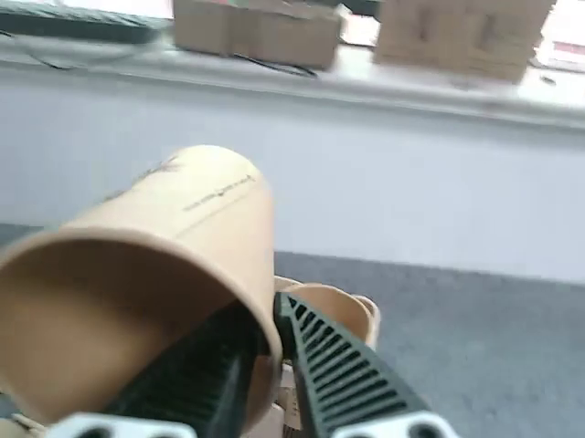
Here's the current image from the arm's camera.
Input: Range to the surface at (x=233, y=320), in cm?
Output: 11.0
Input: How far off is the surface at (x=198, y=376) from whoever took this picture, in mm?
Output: 89
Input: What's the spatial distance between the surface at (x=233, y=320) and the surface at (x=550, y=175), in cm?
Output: 54.0
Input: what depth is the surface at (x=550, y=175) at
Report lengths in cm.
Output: 52.7
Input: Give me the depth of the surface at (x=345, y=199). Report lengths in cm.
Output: 56.5
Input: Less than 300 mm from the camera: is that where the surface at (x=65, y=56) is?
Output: No.
